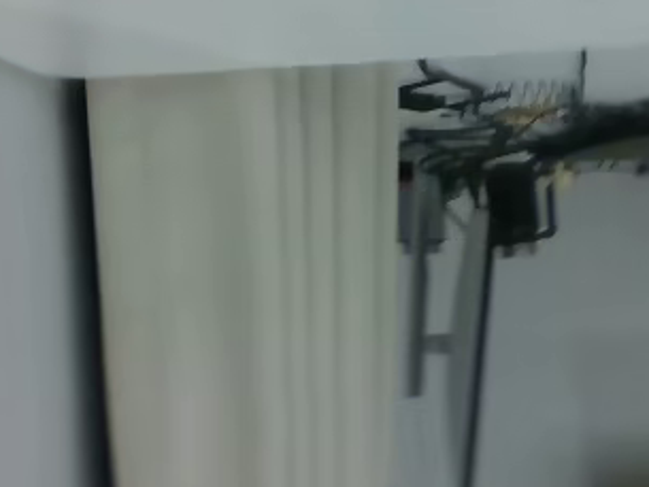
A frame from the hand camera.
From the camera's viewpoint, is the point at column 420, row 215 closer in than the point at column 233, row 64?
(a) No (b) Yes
a
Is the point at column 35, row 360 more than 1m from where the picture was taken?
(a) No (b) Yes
a
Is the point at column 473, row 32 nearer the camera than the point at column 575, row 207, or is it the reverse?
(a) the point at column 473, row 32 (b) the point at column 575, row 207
a
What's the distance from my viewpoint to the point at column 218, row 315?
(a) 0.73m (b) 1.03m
a
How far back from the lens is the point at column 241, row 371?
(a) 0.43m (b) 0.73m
b
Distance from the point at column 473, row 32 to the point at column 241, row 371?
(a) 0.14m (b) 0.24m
b
